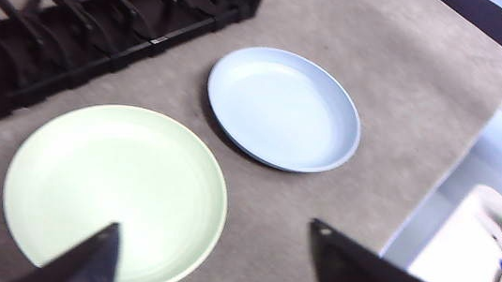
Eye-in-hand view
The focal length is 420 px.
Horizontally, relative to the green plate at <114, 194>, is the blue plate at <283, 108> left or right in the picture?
right

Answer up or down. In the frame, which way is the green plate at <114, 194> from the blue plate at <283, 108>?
down

